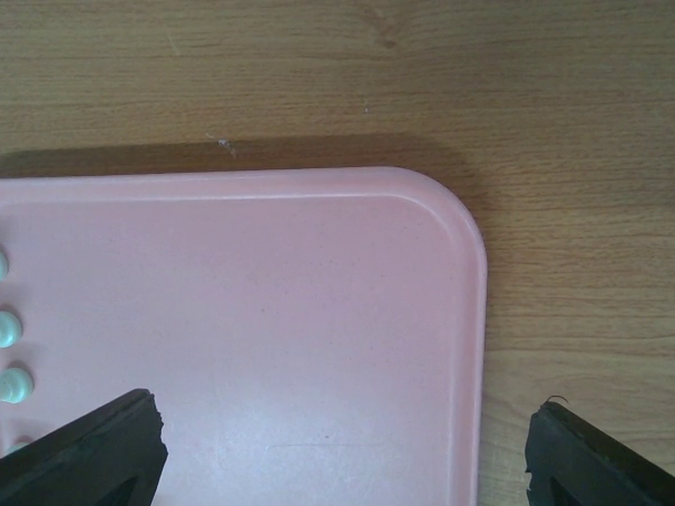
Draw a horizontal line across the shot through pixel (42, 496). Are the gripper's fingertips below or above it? above
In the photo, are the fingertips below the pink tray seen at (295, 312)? yes
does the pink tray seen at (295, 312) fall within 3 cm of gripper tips no
